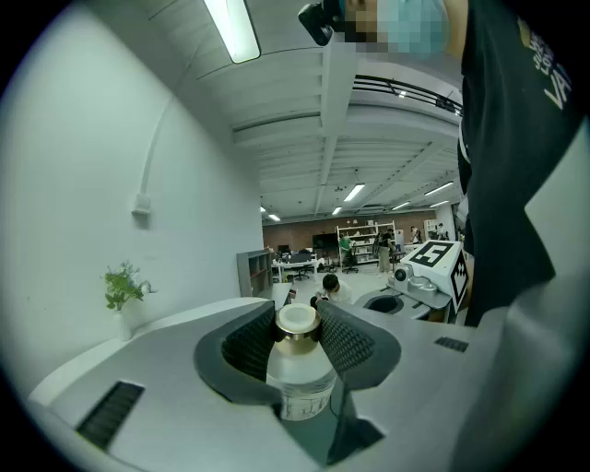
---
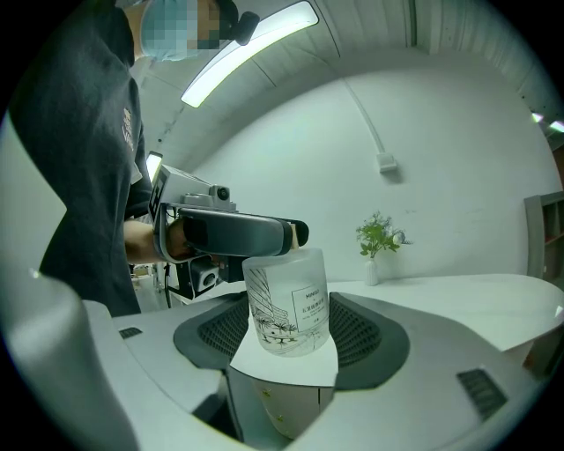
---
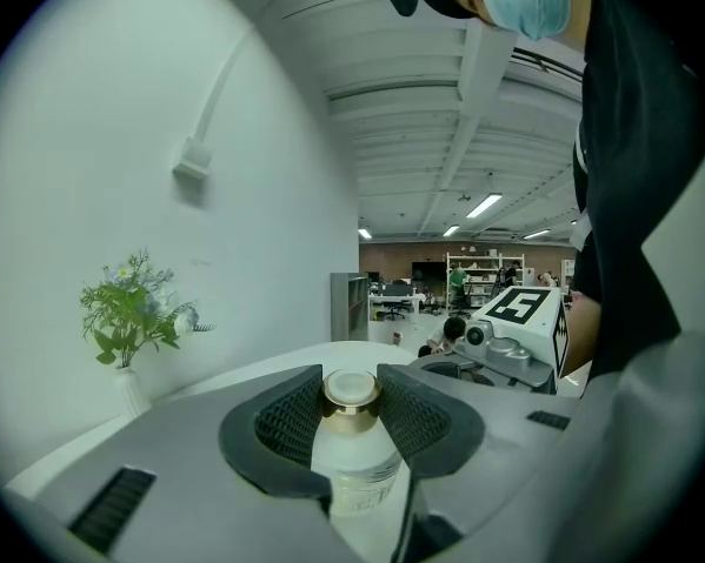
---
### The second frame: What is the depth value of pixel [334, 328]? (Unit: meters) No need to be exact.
That's 0.1 metres.

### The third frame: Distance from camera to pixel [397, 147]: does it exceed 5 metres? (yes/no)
No

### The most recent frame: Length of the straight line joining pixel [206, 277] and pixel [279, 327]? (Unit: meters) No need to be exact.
That's roughly 0.4 metres.

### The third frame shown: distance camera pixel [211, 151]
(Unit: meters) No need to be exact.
The depth is 0.4 metres.

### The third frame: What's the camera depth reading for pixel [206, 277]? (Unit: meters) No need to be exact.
The depth is 0.4 metres.

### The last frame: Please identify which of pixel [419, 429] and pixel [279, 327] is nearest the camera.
That would be pixel [419, 429].

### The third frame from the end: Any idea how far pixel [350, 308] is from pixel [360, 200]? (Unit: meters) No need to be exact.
About 5.5 metres.

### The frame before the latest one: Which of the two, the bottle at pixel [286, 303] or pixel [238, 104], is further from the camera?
Looks like pixel [238, 104].

